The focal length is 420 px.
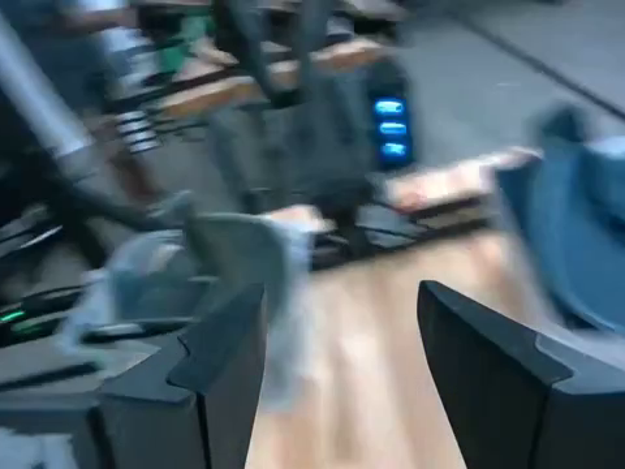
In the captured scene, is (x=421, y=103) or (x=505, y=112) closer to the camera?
(x=505, y=112)

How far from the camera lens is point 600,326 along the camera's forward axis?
0.295m

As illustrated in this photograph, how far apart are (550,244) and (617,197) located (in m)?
0.153

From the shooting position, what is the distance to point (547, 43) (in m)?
3.306

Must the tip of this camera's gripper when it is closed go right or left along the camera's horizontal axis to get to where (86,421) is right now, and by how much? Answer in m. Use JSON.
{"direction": "left", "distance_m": 0.028}

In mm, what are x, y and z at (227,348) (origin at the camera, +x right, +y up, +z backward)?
(-14, -19, -71)

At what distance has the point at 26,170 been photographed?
1.687ft

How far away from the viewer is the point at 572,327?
12.30 inches

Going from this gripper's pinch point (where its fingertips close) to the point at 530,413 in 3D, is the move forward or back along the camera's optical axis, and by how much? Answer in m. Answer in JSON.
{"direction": "back", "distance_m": 0.047}

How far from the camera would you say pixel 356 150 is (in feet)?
1.873

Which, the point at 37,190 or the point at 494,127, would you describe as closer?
the point at 37,190

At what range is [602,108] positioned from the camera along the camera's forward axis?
2.423 metres

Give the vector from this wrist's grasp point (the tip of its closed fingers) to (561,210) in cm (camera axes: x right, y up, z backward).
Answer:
(17.9, 3.7, -21.0)

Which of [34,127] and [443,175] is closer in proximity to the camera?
[34,127]

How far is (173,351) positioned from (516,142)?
266.0cm

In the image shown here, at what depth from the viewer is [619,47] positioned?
9.666 feet

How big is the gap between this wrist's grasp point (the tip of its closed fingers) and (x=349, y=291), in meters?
0.507

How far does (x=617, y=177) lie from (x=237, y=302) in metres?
0.446

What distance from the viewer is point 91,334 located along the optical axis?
0.445 metres

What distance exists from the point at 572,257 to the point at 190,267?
15.80 inches

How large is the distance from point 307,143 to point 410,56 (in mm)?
3774

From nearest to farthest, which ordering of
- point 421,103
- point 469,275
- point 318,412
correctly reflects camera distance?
point 318,412 < point 469,275 < point 421,103

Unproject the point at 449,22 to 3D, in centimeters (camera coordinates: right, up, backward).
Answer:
(141.3, 217.6, -431.9)

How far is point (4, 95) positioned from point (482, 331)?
588mm

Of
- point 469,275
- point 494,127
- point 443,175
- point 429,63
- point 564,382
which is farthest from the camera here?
point 429,63

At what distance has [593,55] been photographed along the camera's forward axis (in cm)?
295.6

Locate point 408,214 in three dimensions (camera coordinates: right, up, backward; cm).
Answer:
(15.0, 3.2, -66.6)
